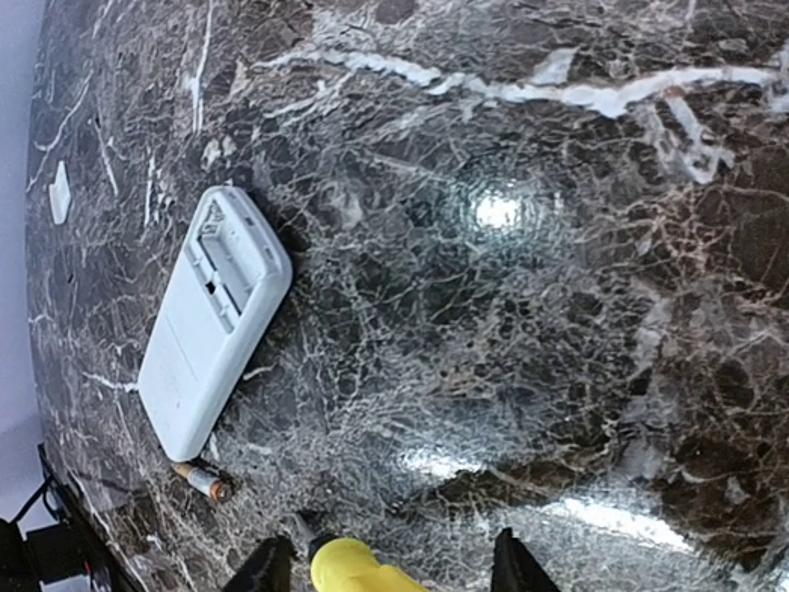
[request] Suppose someone pokes the remote so it slides left in the picture; does it go away from the centre or toward the centre of the frame? Answer in JSON.
[reply] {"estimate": "away from the centre"}
[request] Suppose a sheet of paper hides the photo's right half. Would most of the remote be hidden? Answer in JSON.
[reply] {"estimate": "no"}
